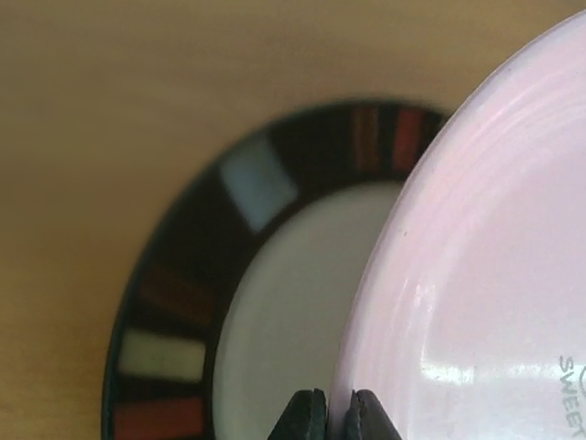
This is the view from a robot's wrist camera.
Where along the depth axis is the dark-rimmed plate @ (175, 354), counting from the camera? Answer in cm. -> 14.6 centimetres from the camera.
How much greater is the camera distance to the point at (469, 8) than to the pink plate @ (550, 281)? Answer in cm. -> Looks like 20.0 centimetres.
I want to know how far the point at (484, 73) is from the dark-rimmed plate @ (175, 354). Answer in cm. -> Estimated: 26.8 centimetres.
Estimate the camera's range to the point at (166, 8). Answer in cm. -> 23.4 centimetres from the camera.
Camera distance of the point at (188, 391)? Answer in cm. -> 14.6 centimetres or so.
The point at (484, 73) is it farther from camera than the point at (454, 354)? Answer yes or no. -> yes
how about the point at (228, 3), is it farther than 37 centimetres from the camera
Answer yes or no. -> no
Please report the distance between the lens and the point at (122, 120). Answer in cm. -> I'd say 21.1 centimetres.
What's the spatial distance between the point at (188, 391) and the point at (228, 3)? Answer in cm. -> Best guess: 18.9 centimetres.
